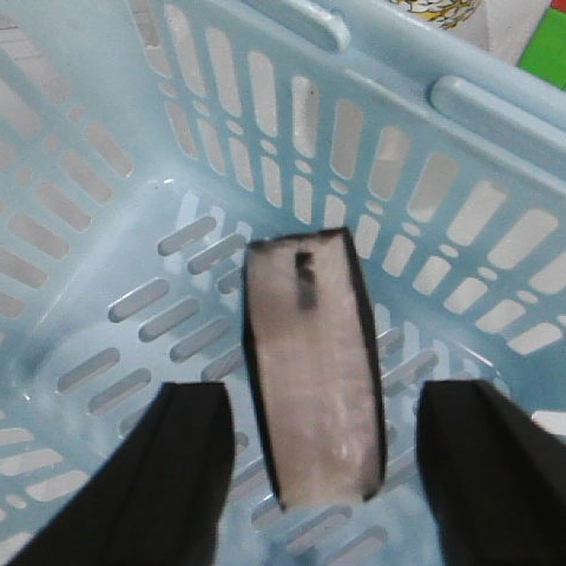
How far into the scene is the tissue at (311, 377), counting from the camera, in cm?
12.1
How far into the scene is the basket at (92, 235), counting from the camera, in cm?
33.4
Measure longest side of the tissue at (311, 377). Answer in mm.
57
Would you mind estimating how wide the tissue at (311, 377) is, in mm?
28
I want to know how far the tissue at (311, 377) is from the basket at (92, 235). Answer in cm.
25.1
